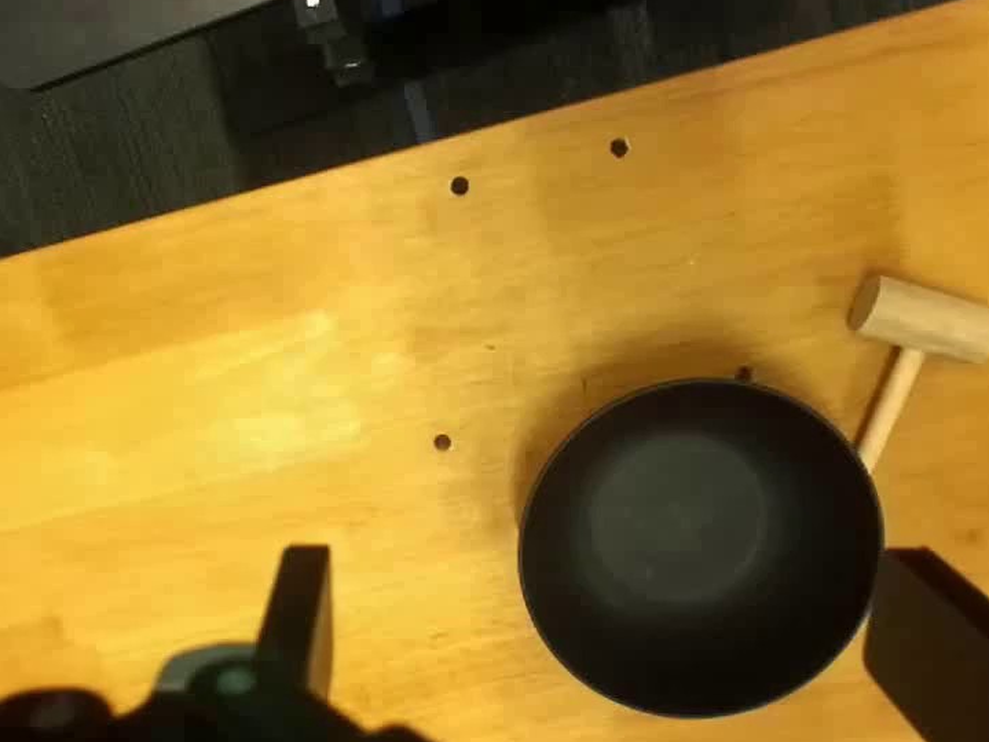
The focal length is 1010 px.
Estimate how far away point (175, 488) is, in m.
0.571
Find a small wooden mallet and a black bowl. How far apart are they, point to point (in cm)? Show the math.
Small wooden mallet: pixel (914, 317), depth ≈ 48.3 cm
Black bowl: pixel (699, 526), depth ≈ 54.5 cm
Offset across the image ≈ 13.4 cm
Depth offset = 54.5 - 48.3 = 6.2 cm
Distance = √(offset across the image² + depth offset²) = √(13.4² + 6.2²) = 14.8 cm
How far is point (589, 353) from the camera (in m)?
0.530
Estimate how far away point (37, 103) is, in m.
1.309
